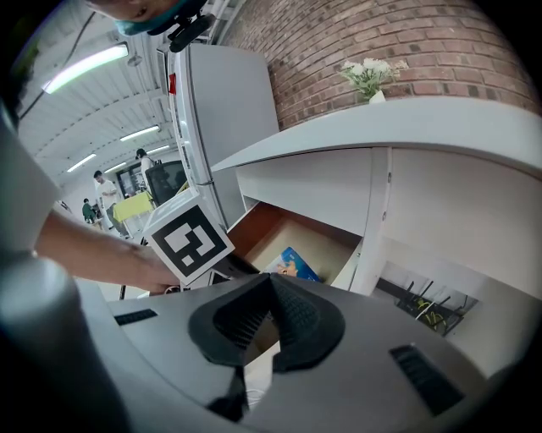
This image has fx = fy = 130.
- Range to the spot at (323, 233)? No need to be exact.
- 29 cm
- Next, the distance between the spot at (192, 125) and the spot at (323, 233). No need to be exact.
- 69 cm
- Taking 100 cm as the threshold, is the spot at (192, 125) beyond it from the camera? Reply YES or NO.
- NO
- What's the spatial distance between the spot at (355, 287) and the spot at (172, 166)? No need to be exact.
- 169 cm
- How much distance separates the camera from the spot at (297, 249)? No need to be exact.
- 30 cm
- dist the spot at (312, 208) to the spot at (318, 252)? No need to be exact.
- 16 cm
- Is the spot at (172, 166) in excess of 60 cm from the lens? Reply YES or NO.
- YES
